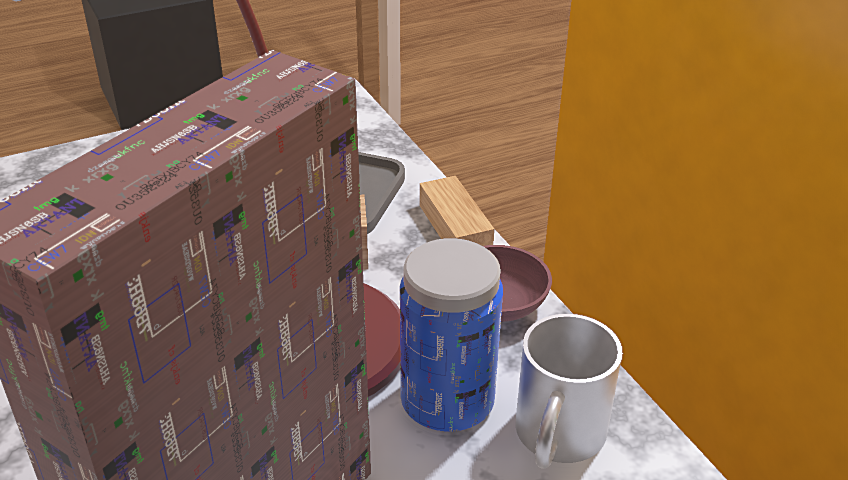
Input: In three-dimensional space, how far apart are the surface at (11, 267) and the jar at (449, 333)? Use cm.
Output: Approximately 33.5 cm.
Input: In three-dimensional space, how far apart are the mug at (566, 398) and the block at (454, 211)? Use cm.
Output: Approximately 28.4 cm.
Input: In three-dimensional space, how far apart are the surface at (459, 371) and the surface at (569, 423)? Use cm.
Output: Approximately 8.5 cm.
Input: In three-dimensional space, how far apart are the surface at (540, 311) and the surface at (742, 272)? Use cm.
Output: Approximately 37.8 cm.
